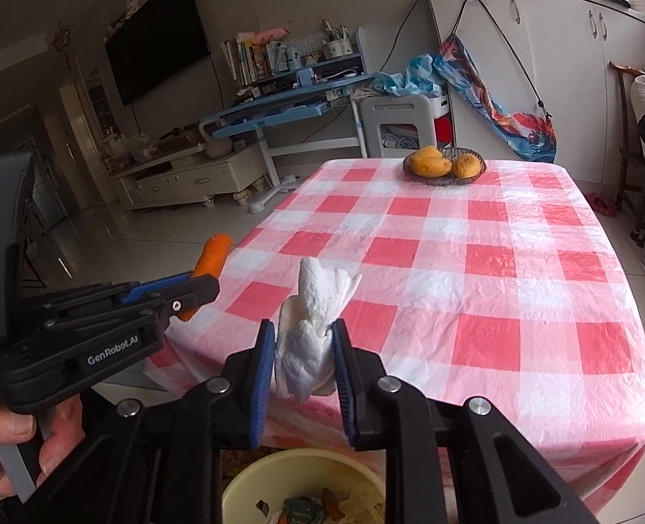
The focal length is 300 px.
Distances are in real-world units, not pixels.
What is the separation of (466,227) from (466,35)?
1.079 metres

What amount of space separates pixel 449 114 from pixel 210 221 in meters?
1.411

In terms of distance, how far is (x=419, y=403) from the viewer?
2.73 inches

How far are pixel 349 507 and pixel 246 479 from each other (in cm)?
20.7

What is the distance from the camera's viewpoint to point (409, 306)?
0.258 metres

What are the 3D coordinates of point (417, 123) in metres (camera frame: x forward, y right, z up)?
(1.110, 0.408, 0.579)

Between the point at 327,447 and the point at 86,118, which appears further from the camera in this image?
the point at 86,118

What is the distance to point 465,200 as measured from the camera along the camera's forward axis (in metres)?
0.384

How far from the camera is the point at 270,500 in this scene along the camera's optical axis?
349mm

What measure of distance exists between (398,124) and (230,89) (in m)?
1.165

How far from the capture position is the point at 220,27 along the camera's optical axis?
1.348 metres

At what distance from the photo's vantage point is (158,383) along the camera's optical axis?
34.0 cm

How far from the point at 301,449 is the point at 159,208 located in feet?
7.993

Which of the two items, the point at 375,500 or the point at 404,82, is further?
the point at 404,82

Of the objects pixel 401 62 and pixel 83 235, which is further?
pixel 83 235

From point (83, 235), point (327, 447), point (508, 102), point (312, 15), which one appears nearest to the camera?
point (327, 447)

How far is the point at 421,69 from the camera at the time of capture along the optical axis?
98.2 cm

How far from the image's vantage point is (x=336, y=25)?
1.176 meters

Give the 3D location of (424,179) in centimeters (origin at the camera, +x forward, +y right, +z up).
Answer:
(44.6, 16.6, 13.1)

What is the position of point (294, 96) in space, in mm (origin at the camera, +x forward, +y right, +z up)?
(1116, -111, 704)

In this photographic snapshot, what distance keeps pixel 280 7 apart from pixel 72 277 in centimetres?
235.4

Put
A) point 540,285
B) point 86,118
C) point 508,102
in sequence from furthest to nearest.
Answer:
point 86,118 > point 508,102 > point 540,285

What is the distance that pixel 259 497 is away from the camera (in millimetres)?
327
